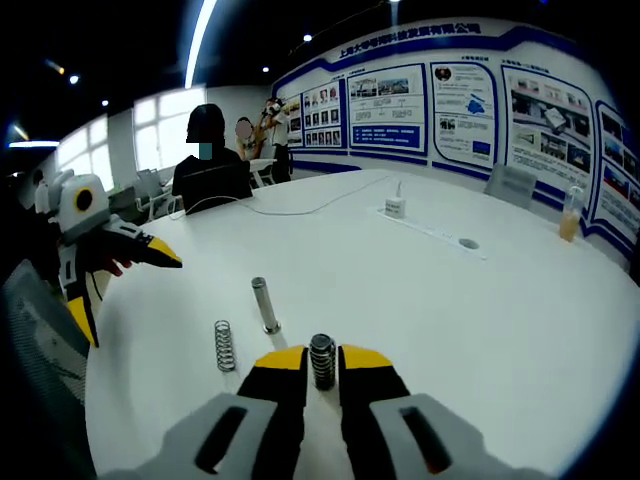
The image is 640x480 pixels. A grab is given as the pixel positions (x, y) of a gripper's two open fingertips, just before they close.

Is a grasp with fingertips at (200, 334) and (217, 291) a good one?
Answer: No

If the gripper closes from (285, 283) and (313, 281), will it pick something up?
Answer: No

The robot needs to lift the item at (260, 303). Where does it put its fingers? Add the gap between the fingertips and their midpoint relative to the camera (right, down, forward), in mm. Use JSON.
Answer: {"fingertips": [[243, 320], [287, 296]], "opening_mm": 46, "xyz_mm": [-50, 54, 173]}

